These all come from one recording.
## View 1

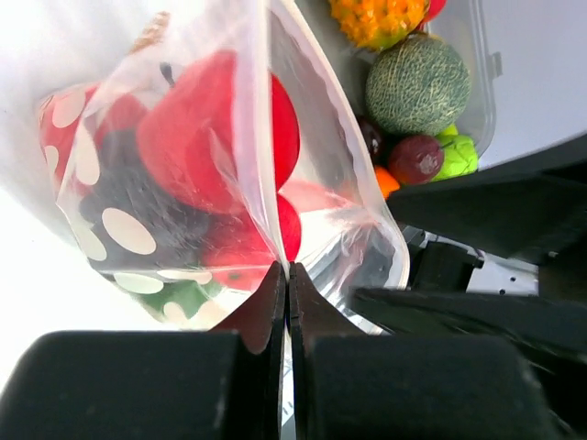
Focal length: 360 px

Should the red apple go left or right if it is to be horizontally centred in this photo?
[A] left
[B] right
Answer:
[A] left
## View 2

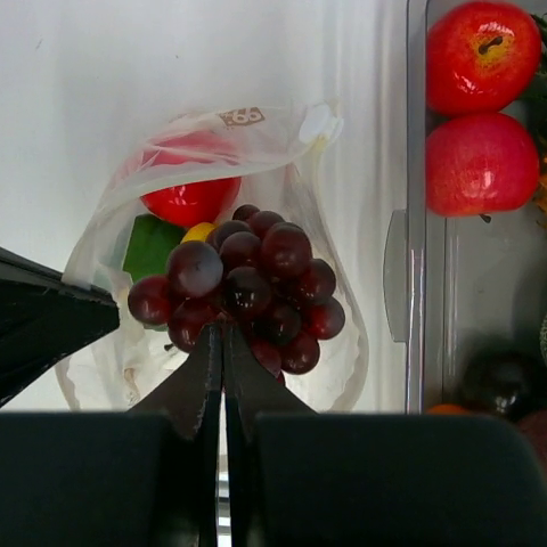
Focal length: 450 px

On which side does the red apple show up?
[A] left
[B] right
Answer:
[B] right
